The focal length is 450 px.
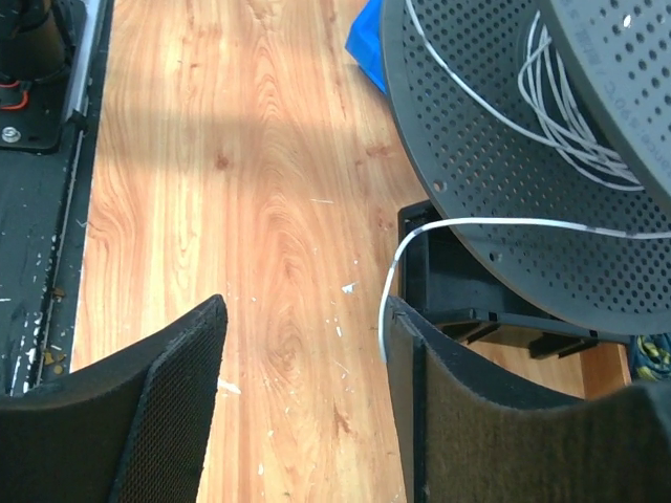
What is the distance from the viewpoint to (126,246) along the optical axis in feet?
1.249

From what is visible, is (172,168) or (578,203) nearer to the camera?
(578,203)

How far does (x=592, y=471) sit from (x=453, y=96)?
13.8 centimetres

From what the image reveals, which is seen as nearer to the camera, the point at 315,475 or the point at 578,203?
the point at 578,203

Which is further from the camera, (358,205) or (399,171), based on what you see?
(399,171)

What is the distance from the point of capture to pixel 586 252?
165 mm

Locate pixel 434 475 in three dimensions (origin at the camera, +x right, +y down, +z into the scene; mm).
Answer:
(19, 42, 85)

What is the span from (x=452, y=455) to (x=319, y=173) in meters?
0.408

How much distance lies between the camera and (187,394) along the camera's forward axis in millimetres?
103

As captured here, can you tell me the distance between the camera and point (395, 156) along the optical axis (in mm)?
499

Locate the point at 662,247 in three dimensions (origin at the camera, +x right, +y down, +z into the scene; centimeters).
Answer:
(12.7, -0.1, 17.8)

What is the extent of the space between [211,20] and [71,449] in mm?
562

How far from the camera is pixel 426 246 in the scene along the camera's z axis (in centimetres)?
40.0

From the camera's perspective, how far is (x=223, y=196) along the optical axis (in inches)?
16.73

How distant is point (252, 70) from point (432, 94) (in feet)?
1.310

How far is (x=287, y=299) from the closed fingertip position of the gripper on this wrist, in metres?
0.250

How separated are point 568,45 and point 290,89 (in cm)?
44.5

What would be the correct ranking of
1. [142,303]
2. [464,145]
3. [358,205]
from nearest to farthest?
1. [464,145]
2. [142,303]
3. [358,205]

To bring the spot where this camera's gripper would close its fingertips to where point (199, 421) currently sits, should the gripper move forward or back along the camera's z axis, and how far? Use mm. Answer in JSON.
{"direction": "back", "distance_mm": 35}

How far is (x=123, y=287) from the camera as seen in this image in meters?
0.365

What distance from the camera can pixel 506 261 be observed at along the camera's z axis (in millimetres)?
153

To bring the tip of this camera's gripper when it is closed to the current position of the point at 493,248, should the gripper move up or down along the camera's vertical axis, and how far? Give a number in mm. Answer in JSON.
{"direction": "up", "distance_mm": 19}

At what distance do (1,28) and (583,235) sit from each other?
0.433 metres

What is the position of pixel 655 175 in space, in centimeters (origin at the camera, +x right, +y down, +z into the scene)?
(6.5, -1.5, 9.2)

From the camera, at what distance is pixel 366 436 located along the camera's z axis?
1.190 feet

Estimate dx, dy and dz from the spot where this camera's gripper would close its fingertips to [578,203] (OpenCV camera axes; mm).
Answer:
(99, -36, 18)

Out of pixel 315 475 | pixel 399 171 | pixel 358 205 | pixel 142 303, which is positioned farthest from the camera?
pixel 399 171
